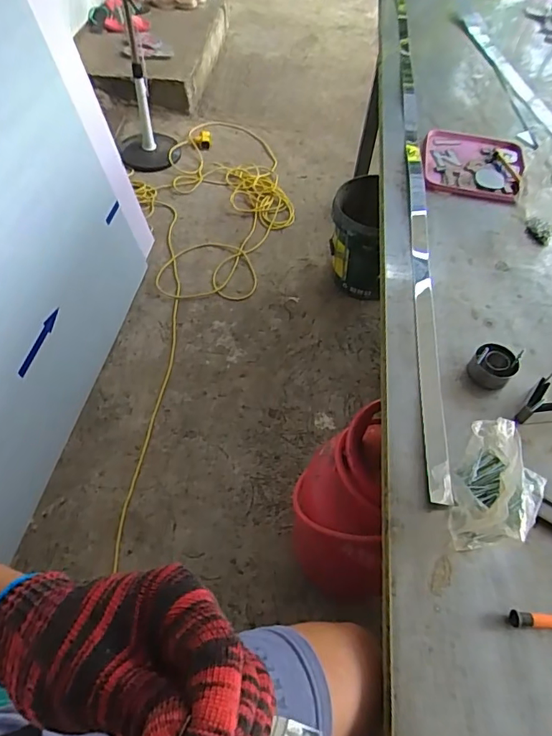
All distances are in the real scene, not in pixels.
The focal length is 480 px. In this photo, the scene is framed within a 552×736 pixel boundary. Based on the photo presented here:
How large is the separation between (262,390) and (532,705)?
1.138 metres

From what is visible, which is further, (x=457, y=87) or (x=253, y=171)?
(x=253, y=171)

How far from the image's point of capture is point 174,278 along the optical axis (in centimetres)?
177.3

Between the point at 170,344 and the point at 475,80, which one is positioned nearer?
the point at 475,80

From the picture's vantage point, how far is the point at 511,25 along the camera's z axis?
1524 mm

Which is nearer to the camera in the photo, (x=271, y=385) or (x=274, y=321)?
(x=271, y=385)

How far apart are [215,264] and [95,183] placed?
1.730ft

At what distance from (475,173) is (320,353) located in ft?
2.617

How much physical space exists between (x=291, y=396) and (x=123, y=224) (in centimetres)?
80.2

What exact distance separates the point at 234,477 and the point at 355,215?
90.5 centimetres

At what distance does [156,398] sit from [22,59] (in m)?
0.910

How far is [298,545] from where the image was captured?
1.215 meters

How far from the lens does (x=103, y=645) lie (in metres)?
0.211

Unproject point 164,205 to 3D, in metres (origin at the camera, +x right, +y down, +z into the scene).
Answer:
(-0.462, -0.674, 2.013)

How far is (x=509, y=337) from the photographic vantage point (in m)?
0.682

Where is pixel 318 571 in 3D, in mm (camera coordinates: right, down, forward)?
(100, 485, 1156)

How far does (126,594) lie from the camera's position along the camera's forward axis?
0.224 m

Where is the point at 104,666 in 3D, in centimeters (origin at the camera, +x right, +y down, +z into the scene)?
(-7.2, 12.5, 20.4)

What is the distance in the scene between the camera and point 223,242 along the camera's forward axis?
193.9cm

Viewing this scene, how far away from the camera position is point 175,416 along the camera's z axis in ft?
4.772

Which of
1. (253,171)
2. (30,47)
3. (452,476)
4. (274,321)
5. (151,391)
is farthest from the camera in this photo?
(253,171)

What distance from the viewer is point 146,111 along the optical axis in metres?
2.088

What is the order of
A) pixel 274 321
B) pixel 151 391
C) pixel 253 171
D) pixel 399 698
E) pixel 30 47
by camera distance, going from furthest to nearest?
pixel 253 171
pixel 274 321
pixel 151 391
pixel 30 47
pixel 399 698
